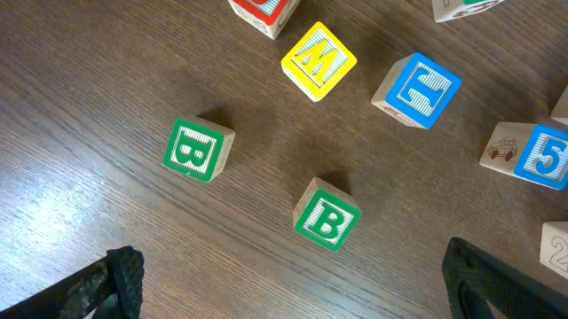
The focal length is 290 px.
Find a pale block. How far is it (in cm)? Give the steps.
Pixel: (555, 229)
Edge pixels: (553, 222), (553, 270)
Size in pixels = 270 - 222 = 48 px
Physical size ~ 3.2 cm
Distance from the camera = focal length * physical size / size in pixels = 290 * 3.2 / 48 = 19.3 cm
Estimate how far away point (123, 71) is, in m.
0.190
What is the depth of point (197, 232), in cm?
20.6
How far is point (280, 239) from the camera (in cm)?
20.4
